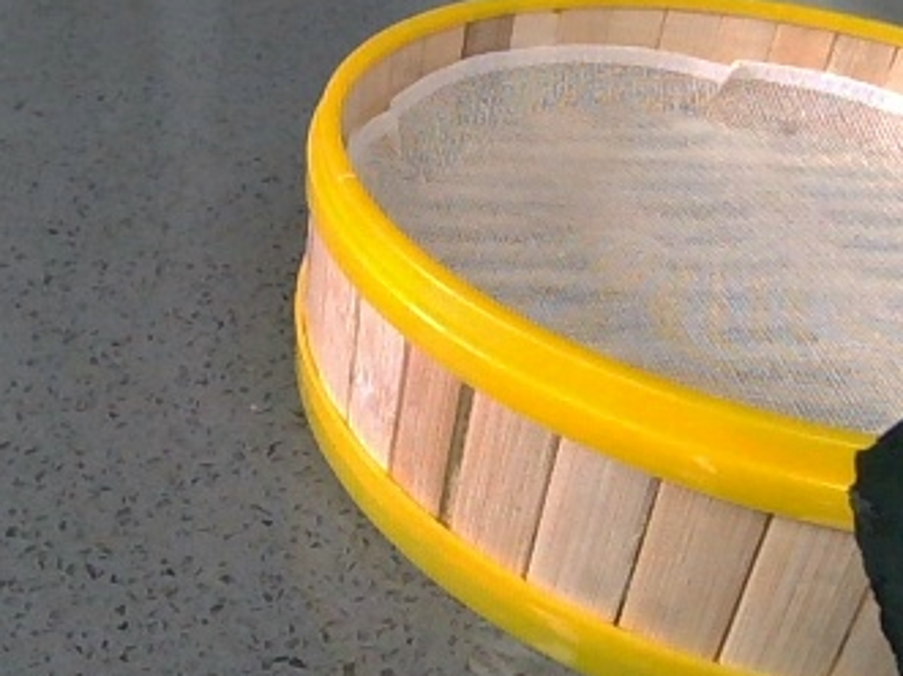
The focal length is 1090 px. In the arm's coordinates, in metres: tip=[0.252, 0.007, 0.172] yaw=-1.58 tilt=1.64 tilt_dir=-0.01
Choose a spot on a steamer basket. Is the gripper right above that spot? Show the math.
Steamer basket: pixel (650, 524)
Going straight down, the gripper lands: below the picture
Error right in the picture ≈ 0.054 m
Error up in the picture ≈ 0.066 m
Picture right, in the arm's axes = (cos(yaw), sin(yaw)) = (cos(-1.58), sin(-1.58)) = (-0.009, -1.000)
Picture up, in the arm's axes = (-sin(yaw), cos(yaw)) = (1.000, -0.009)
Move = error right * picture right + error up * picture up = 0.054 * (-0.009, -1.000) + 0.066 * (1.000, -0.009) = (0.066, -0.055) m
New position = tip + move = (0.252, 0.007) + (0.066, -0.055) = (0.318, -0.048) m
Distance to move = sqrt(0.066^2 + (-0.055)^2) = 0.086 m
Lined up (within 0.02 m)? 0.086 >= 0.02, so no
